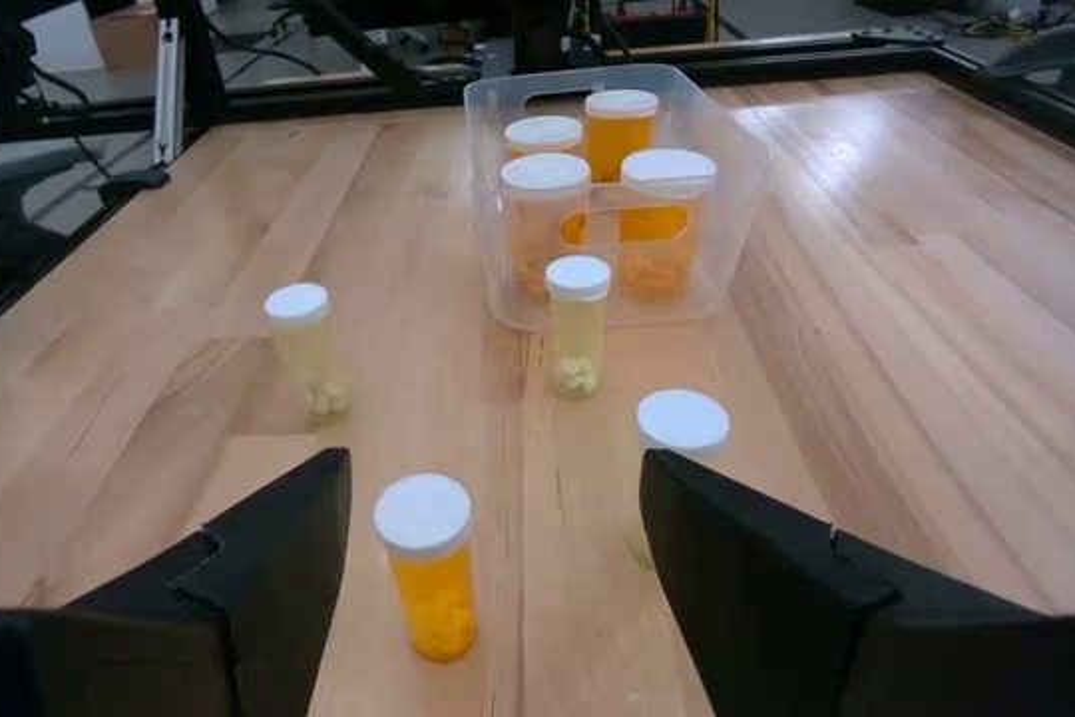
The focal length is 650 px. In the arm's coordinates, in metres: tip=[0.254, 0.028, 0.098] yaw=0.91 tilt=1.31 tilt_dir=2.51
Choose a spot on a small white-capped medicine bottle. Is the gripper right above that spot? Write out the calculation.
Small white-capped medicine bottle: pixel (423, 504)
Going straight down, the gripper lands: below the image
Gap right in the image ≈ -0.020 m
Gap up in the image ≈ 0.036 m
Image right, in the arm's axes = (cos(yaw), sin(yaw)) = (cos(0.91), sin(0.91)) = (0.614, 0.790)
Image up, in the arm's axes = (-sin(yaw), cos(yaw)) = (-0.790, 0.614)
Move = gap right × image right + gap up × image up = -0.020 × (0.614, 0.790) + 0.036 × (-0.790, 0.614) = (-0.041, 0.006) m
Goal = tip + move = (0.254, 0.028) + (-0.041, 0.006) = (0.213, 0.034) m
Distance to move = √((-0.041)² + 0.006²) = 0.041 m
Lined up (within 0.02 m)? 0.041 ≥ 0.02, so no
